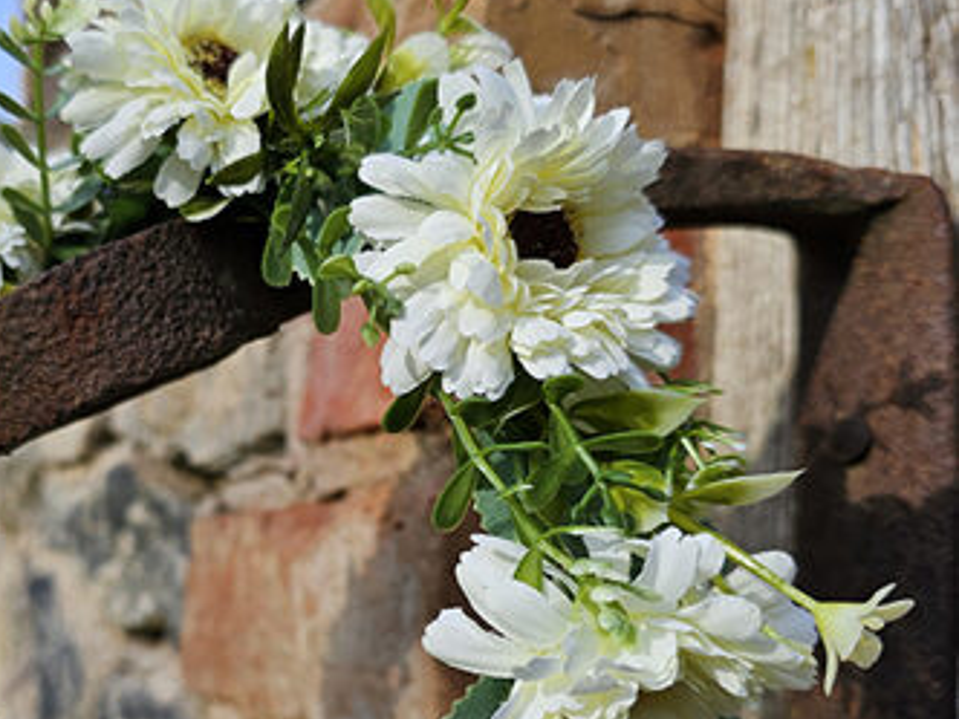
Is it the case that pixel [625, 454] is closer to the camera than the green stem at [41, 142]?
Yes

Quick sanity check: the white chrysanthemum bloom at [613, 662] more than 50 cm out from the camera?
No

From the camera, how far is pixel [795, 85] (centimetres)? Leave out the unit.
34.4

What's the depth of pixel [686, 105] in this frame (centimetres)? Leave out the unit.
36.5

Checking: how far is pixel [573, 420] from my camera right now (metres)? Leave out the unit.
0.263

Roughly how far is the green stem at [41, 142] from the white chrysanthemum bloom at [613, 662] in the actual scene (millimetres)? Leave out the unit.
129

